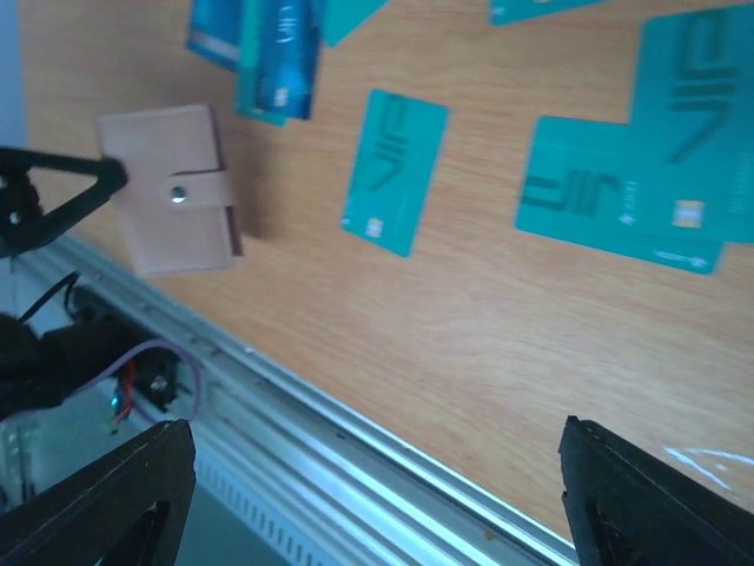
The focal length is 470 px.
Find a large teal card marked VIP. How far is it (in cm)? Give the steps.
Pixel: (402, 135)
Edges: (375, 242), (411, 98)
Size in the image = sqrt((411 - 375)^2 + (242 - 98)^2) = 148 px
Real size ≈ 8.4 cm
Distance = focal length * real size / size in the image = 470 * 8.4 / 148 = 26.7 cm
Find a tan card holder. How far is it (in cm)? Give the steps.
Pixel: (177, 201)
Edges: (154, 111), (189, 271)
Size in the image = sqrt((189 - 154)^2 + (271 - 111)^2) = 164 px
Real size ≈ 10.2 cm
Distance = focal length * real size / size in the image = 470 * 10.2 / 164 = 29.2 cm
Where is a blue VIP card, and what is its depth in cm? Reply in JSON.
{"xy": [291, 30], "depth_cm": 28.9}
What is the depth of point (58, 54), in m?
0.48
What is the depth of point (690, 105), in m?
0.18
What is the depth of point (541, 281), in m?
0.23
